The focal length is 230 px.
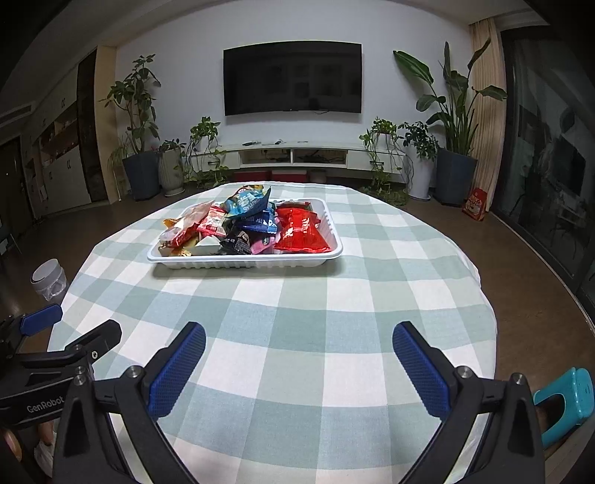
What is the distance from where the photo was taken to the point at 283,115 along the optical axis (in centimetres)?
198.9

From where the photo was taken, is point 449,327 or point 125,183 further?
point 125,183

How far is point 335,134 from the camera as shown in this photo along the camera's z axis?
207.1cm

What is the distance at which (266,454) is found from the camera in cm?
11.6

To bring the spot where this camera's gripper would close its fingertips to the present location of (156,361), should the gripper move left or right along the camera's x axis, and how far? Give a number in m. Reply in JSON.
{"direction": "left", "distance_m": 0.055}

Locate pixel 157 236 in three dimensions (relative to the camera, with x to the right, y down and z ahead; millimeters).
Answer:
(-273, -43, 383)

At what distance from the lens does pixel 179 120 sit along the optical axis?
192.0 centimetres

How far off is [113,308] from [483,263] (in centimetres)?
181.5

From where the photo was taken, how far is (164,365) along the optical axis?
67mm

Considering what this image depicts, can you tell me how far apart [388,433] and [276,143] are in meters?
2.262

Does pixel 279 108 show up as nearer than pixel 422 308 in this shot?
No

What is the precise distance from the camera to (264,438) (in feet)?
0.417

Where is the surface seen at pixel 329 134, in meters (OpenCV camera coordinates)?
(0.325, -1.267, 2.080)

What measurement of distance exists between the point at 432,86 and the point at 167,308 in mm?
2836

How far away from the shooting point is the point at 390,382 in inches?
6.25

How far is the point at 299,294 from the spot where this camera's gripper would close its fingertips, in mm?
128

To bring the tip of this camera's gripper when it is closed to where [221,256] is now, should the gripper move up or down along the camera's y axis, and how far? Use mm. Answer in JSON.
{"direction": "up", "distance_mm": 39}

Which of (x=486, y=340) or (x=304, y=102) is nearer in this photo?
(x=486, y=340)

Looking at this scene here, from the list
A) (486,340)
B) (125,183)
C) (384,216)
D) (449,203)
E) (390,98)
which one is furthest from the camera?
(125,183)

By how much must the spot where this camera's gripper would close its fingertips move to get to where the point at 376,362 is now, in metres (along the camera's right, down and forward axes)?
(0.068, 0.055, 0.048)

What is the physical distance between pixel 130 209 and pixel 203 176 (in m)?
0.940

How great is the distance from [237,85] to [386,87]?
1.518m

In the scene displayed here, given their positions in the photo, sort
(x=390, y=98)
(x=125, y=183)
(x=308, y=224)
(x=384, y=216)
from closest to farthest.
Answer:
(x=308, y=224), (x=384, y=216), (x=390, y=98), (x=125, y=183)

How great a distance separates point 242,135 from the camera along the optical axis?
2.100 meters

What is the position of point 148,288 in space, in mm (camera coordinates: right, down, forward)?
(-203, 41, 263)

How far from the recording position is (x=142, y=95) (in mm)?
1572

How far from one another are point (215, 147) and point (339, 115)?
4.235 feet
